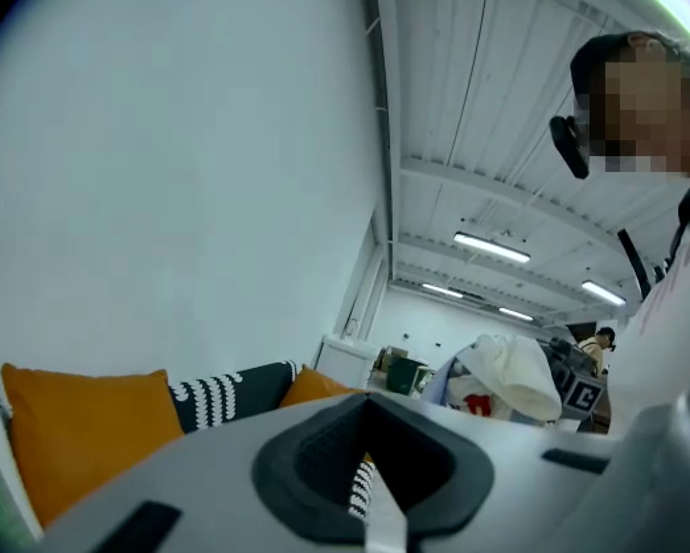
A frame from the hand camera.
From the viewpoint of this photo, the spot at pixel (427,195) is 2.32 meters away.
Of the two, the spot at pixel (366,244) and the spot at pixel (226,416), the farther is the spot at pixel (366,244).
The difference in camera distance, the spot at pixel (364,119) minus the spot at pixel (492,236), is -1.26 meters.
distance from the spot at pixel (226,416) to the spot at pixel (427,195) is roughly 2.73 meters
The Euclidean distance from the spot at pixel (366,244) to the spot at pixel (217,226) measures 2.60 meters.
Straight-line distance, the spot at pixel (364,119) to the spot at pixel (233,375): 1.64 meters.
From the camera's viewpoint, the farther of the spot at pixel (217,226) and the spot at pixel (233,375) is the spot at pixel (233,375).
